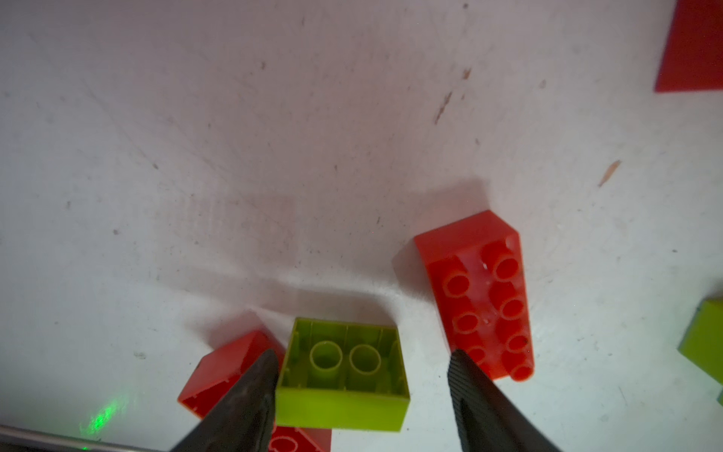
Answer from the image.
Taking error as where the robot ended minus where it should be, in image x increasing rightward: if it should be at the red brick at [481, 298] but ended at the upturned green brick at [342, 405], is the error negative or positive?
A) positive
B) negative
B
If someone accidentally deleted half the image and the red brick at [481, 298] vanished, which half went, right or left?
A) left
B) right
B
